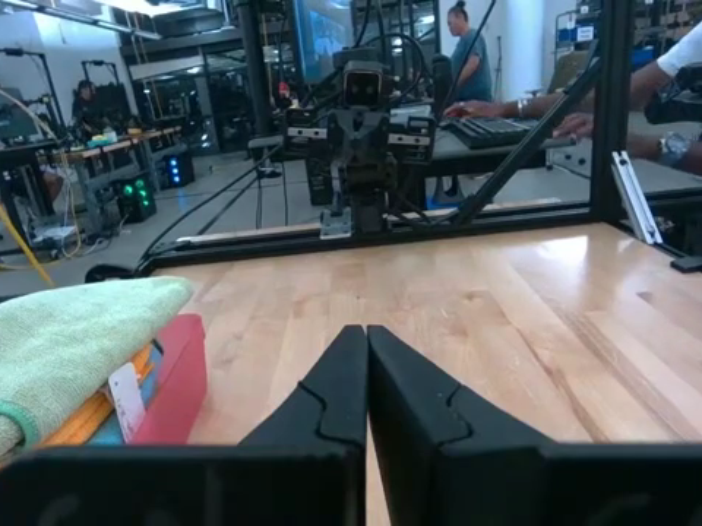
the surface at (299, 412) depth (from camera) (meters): 0.07
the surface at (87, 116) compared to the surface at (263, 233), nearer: surface at (263, 233)
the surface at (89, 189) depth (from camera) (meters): 4.45
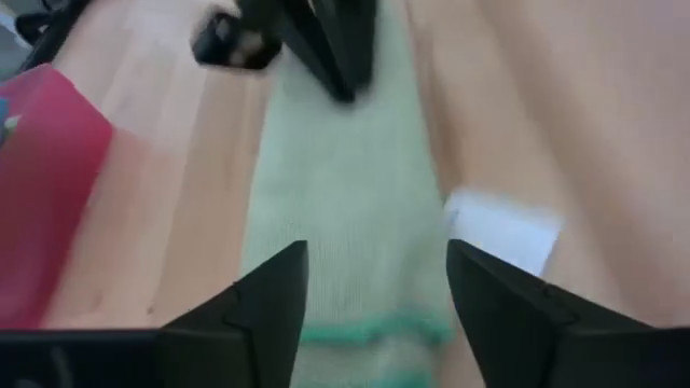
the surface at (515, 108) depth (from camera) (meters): 0.19
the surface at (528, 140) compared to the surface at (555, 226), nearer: surface at (555, 226)
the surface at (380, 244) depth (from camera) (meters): 0.16
